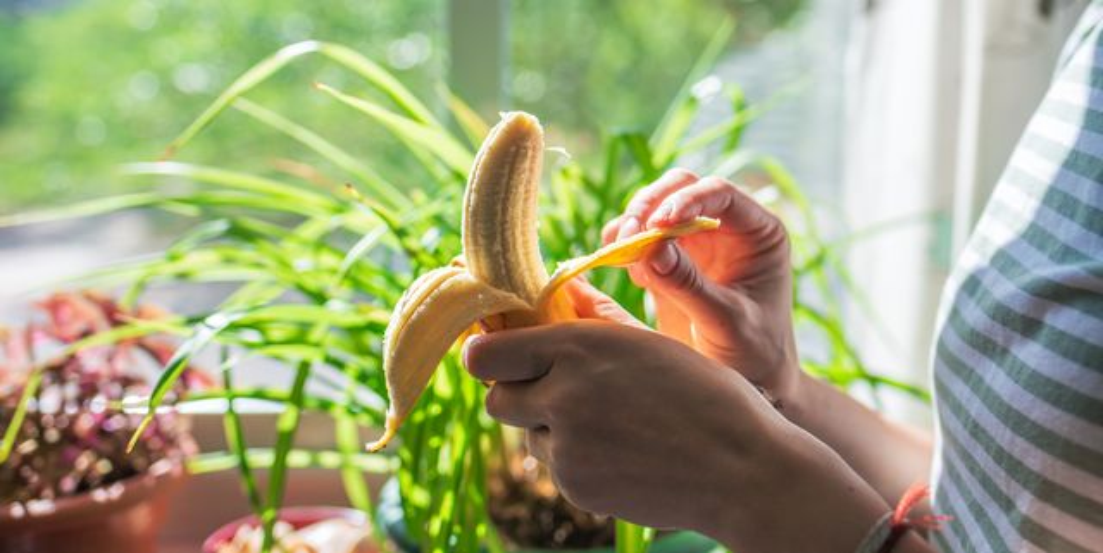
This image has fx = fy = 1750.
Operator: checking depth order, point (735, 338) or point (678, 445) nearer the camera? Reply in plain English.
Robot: Comparing how far point (735, 338) and point (678, 445) are from the camera, the nearer is point (678, 445).
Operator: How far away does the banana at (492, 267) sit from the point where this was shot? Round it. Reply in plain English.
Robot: The distance from the camera to the banana at (492, 267) comes out to 30 in.
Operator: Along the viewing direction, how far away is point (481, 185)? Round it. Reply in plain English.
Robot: The depth of point (481, 185) is 30 in.
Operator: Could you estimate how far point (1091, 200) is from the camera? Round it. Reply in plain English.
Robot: In this image, the depth of point (1091, 200) is roughly 33 in.
